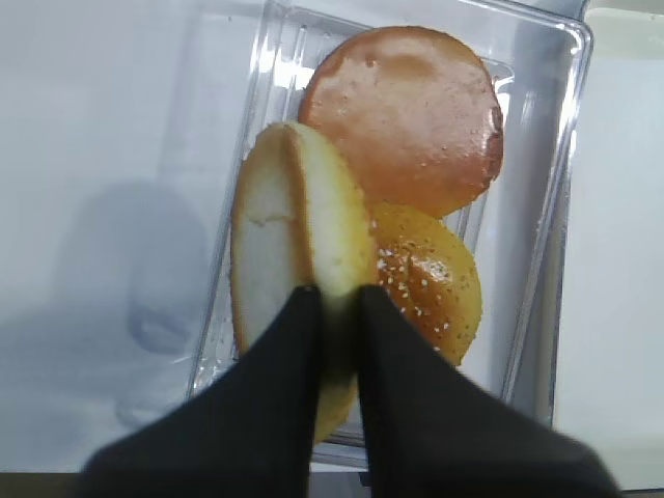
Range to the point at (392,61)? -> approximately 22.9 centimeters
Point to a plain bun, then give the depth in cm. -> (406,113), 23.0 centimeters
